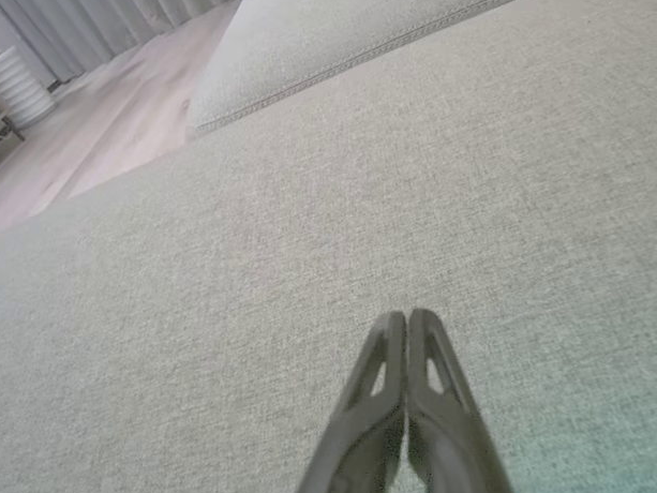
### what is distance of the spot at pixel <211, 217> to the camera
Answer in metres. Leave out the unit.
0.281

### what is distance of the spot at pixel <39, 107> to the camera
Answer in metres. Leave out the unit.
3.206

### what is distance of the spot at pixel <555, 147> to the camera
Answer in metres. Leave out the unit.
0.199

